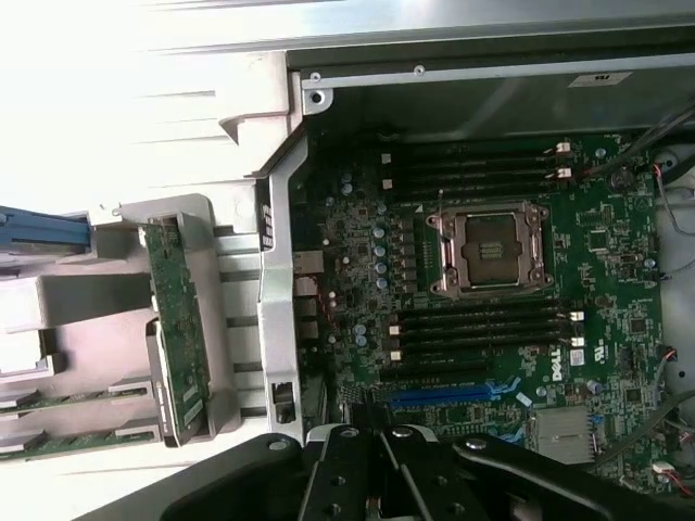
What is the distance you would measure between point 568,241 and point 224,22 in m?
0.349

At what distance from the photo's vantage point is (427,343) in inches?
13.79

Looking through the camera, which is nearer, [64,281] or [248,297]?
[64,281]

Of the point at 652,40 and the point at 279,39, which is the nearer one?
the point at 652,40

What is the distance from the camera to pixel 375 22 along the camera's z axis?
0.368 m

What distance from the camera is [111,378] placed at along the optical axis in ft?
1.183

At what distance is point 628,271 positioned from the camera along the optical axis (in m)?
0.353

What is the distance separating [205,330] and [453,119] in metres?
0.259

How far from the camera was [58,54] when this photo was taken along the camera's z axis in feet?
1.210

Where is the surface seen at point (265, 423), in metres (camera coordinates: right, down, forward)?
(-0.070, 0.138, 0.371)

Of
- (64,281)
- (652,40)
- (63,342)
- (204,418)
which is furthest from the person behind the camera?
(63,342)

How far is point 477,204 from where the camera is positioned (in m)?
0.352

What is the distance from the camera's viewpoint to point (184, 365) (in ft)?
1.018

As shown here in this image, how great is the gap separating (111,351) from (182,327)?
9.8cm

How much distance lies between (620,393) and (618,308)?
2.81 inches

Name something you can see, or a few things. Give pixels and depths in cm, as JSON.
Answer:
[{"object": "motherboard", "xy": [359, 227], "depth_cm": 35.3}, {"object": "computer case", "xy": [278, 304], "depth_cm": 20.3}]

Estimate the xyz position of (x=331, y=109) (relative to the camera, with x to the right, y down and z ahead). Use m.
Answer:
(-0.007, -0.077, 0.209)

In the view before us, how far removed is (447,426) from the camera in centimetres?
35.5
